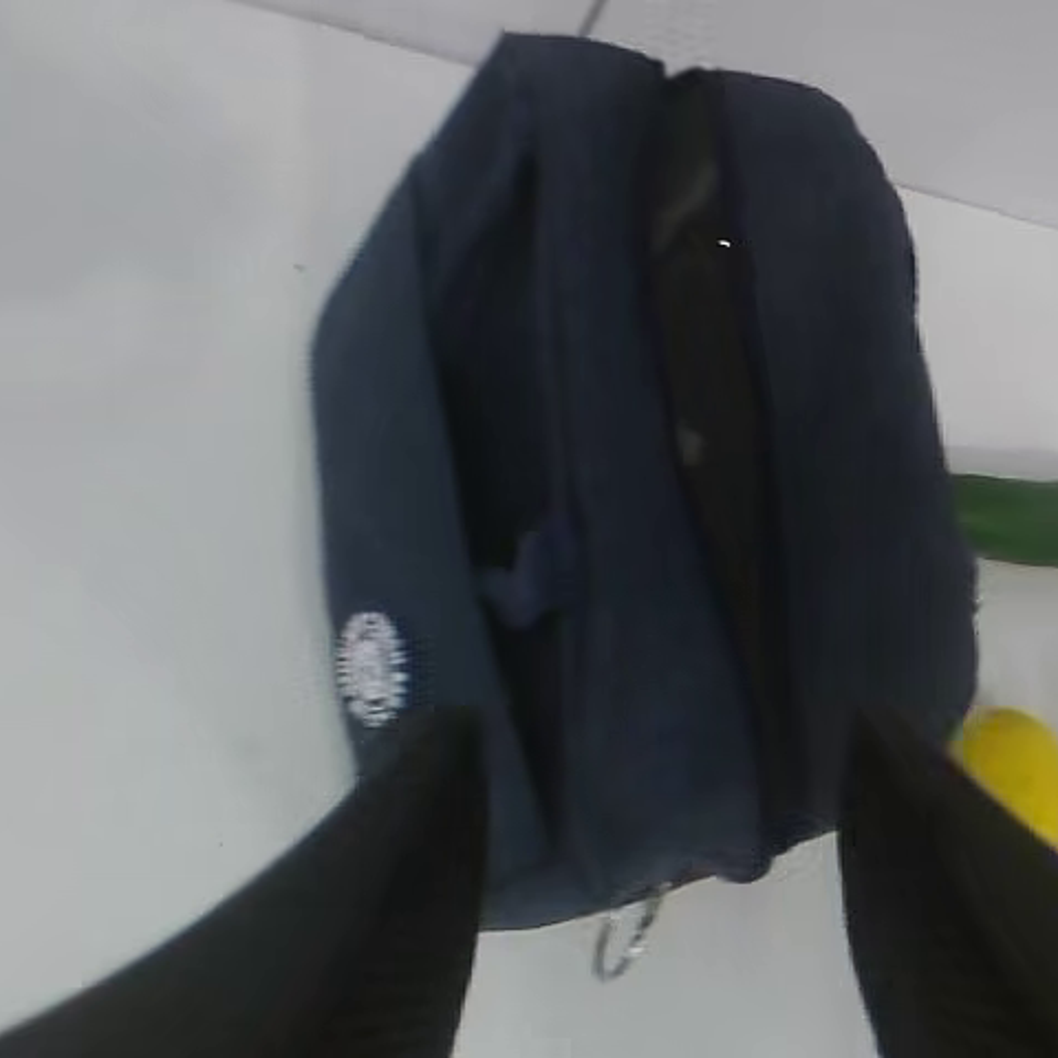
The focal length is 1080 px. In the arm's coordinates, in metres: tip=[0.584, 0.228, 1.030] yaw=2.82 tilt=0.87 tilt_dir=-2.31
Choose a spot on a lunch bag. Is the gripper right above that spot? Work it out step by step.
Lunch bag: at (627, 508)
Going straight down, the gripper lands at: (305, 887)
Error right in the picture ≈ 0.040 m
Error up in the picture ≈ 0.078 m
Picture right, in the arm's axes = (cos(yaw), sin(yaw)) = (cos(2.82), sin(2.82)) = (-0.949, 0.316)
Picture up, in the arm's axes = (-sin(yaw), cos(yaw)) = (-0.316, -0.949)
Move = error right × picture right + error up × picture up = 0.040 × (-0.949, 0.316) + 0.078 × (-0.316, -0.949) = (-0.063, -0.061) m
Goal = tip + move = (0.584, 0.228) + (-0.063, -0.061) = (0.521, 0.167) m
Distance to move = √((-0.063)² + (-0.061)²) = 0.088 m
Lined up (within 0.02 m)? 0.088 ≥ 0.02, so no
